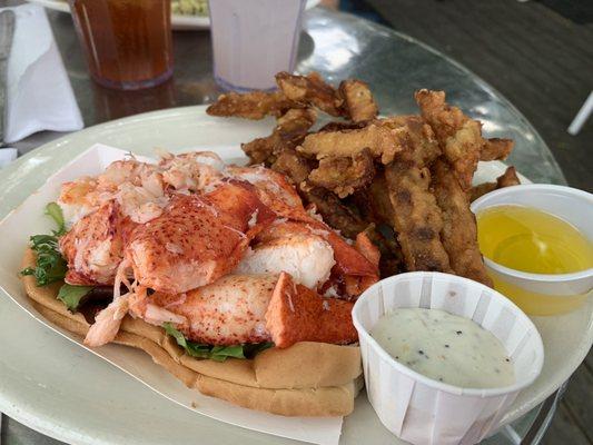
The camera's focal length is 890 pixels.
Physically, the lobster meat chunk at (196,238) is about 2.5 inches in length.
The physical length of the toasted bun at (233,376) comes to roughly 5.6 inches.
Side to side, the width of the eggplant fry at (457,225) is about 0.7 inches.
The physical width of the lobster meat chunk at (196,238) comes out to 1.6 inches.
